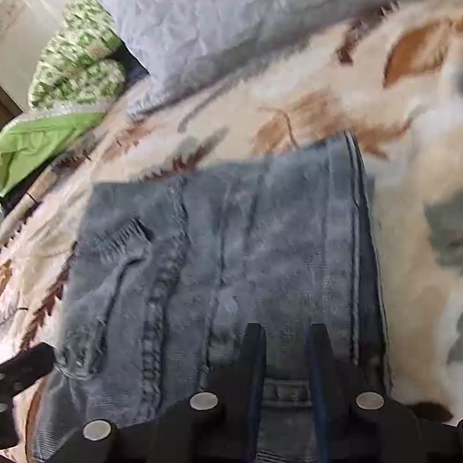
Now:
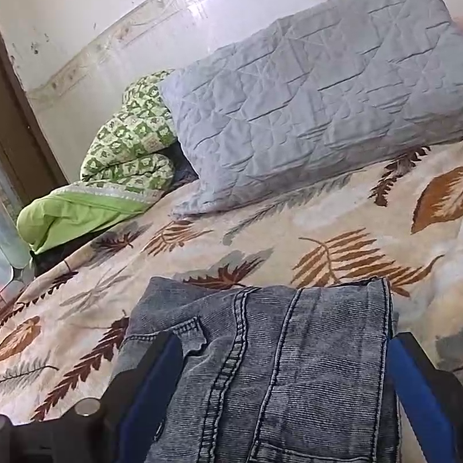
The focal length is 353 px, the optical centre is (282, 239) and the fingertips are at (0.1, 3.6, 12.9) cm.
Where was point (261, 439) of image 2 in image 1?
[211, 363]
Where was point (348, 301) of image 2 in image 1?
[303, 165]
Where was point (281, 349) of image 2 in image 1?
[223, 239]
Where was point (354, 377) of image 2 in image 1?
[318, 264]
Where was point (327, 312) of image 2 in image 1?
[278, 183]
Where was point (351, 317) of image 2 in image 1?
[309, 186]
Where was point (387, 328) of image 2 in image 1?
[358, 195]
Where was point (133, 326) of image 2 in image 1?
[81, 243]
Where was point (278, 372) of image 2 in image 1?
[223, 270]
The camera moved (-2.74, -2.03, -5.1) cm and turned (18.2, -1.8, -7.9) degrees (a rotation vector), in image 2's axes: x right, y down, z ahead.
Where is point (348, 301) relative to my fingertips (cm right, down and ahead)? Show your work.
In image 1: (303, 165)
Lens distortion: small
Corrected for the turn = (303, 165) rotated by (-18.2, 1.8, 7.9) degrees = (316, 282)
Shift in x = 316 - 348 = -32 px
Pixels from centre = 316 - 282 = 34 px
Depth = (focal length · move right - pixels from centre · move ahead) / shift = (353 · (-2.74) - 34 · (-5.1)) / (-32) = (-967.22 - (-173.4)) / (-32) = -793.82 / (-32) = 24.8 cm
Right of the camera = (x - centre x) · depth / focal length = (348 - 282) · 24.8 / 353 = 4.6 cm
Down from the camera = (y - centre y) · depth / focal length = (301 - 239) · 24.8 / 353 = 4.4 cm
Offset = (right, down, depth) - fingertips = (4.6, 4.4, 24.8) - (0.1, 3.6, 12.9) = (4.5, 0.8, 11.9) cm
Between the fingers? no
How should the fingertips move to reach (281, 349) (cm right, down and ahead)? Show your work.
In image 1: (223, 239)
Lens distortion: small
Corrected for the turn = (223, 239) rotated by (-18.2, 1.8, 7.9) degrees = (224, 346)
Shift in x = 224 - 281 = -57 px
Pixels from centre = 224 - 282 = -58 px
Depth = (focal length · move right - pixels from centre · move ahead) / shift = (353 · (-2.74) - (-58) · (-5.1)) / (-57) = (-967.22 - 295.8) / (-57) = -1263.02 / (-57) = 22.2 cm
Right of the camera ≈ -0.1 cm
Down from the camera ≈ 7.1 cm
Offset = (right, down, depth) - fingertips = (-0.1, 7.1, 22.2) - (0.1, 3.6, 12.9) = (-0.2, 3.5, 9.3) cm
Between the fingers? no
